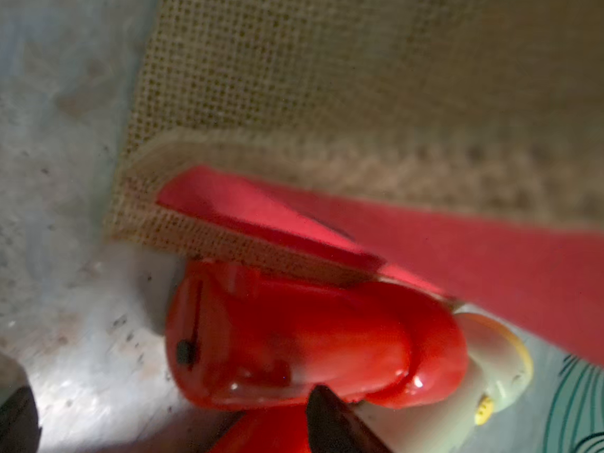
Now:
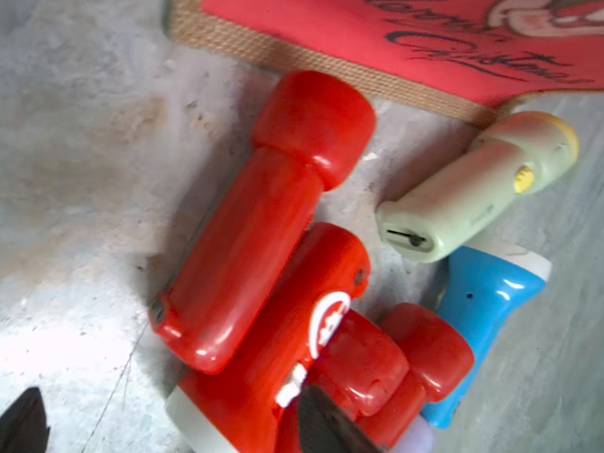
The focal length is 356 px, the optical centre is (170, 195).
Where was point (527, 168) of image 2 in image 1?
[487, 397]
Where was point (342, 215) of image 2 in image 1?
hidden
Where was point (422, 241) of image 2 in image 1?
out of view
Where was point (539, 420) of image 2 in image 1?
out of view
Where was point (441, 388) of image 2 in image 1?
out of view
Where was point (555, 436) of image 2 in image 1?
out of view
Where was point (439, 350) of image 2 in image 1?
out of view
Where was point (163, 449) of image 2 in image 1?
out of view
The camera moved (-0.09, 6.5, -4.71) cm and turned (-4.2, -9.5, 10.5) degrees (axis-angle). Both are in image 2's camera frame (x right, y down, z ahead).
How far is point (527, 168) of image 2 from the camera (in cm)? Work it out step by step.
In image 1: (487, 397)
Lens distortion: small, but non-square pixels can throw off triangulation
Depth ≈ 20.3 cm
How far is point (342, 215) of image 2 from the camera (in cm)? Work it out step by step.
In image 1: hidden, so can't triangulate
Depth ≈ 20.4 cm
